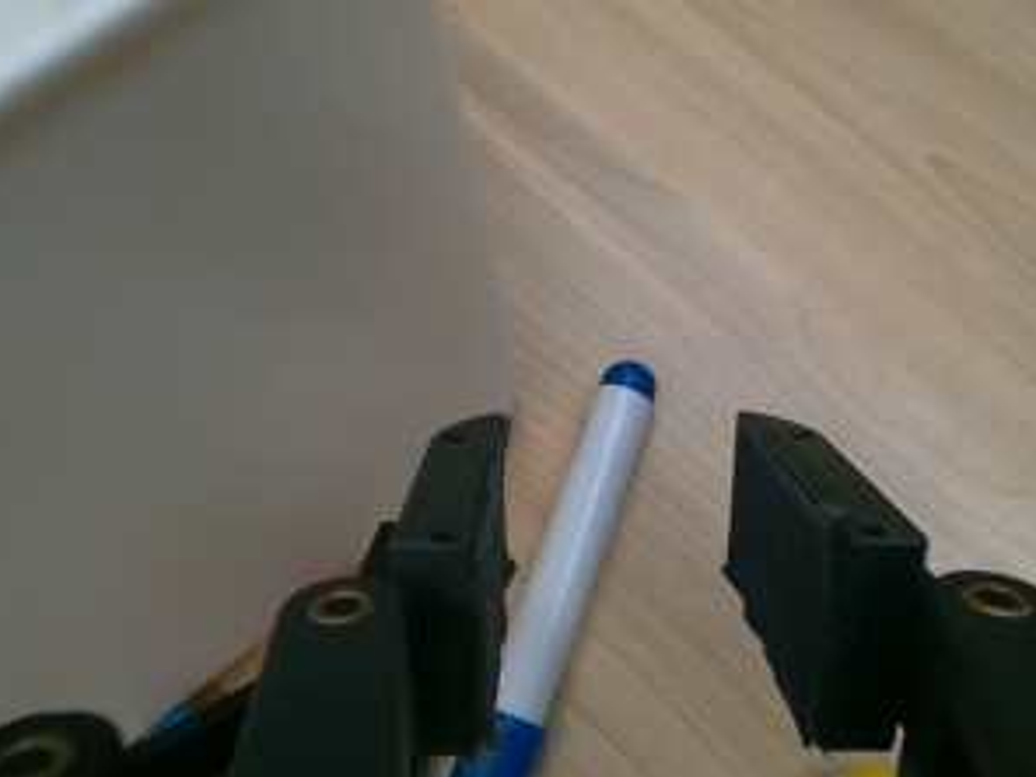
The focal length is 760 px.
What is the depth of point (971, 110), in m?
0.226
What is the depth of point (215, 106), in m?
0.079
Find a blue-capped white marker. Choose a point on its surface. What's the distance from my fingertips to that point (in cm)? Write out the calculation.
Where the fingertips would meet: at (615, 464), depth ≈ 11.2 cm
Blue-capped white marker: at (568, 526), depth ≈ 17.7 cm
Ahead = object depth - fingertip depth = 17.7 - 11.2 = 6.5 cm
Right of the fingertips ≈ -0.6 cm
Down from the fingertips ≈ 1.8 cm
Distance = √(ahead² + right² + down²) = √(6.5² + (-0.6)² + 1.8²) = 6.8 cm
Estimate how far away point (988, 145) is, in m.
0.221
